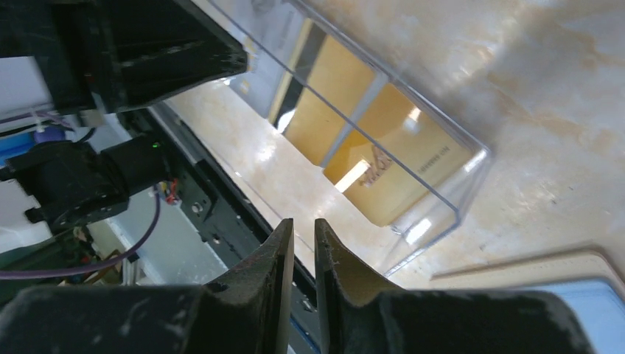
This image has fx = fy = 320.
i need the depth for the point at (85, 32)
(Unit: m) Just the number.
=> 0.124
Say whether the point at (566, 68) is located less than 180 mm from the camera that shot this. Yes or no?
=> yes
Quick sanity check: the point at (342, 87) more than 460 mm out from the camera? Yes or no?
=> no
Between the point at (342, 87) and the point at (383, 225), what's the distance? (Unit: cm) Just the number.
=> 9.8
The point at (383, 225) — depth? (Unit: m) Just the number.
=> 0.222
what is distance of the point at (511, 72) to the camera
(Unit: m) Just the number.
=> 0.145
